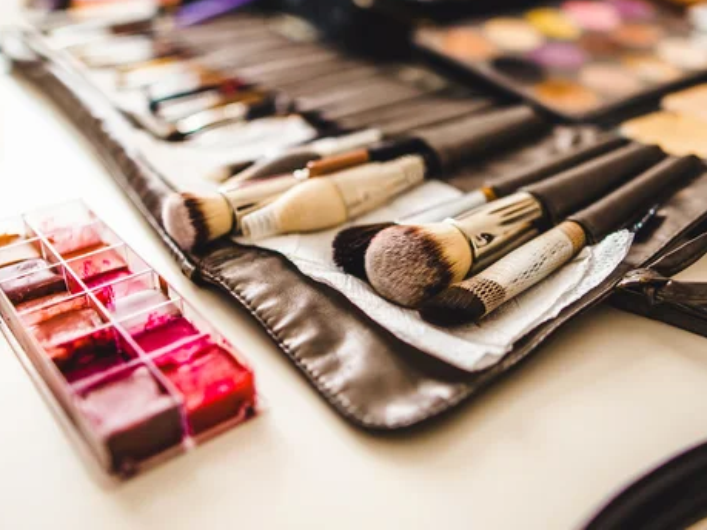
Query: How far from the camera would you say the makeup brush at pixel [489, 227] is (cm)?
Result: 45.0 cm.
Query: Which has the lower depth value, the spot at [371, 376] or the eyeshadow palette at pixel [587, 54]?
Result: The spot at [371, 376].
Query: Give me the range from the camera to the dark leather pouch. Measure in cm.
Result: 42.0 cm.
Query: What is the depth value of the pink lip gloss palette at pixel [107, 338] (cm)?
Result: 40.4 cm.
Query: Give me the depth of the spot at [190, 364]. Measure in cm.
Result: 39.7 cm.
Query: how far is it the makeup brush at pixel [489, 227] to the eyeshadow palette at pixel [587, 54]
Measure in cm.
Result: 25.1 cm.
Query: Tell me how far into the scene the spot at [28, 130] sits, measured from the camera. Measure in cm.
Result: 60.1 cm.
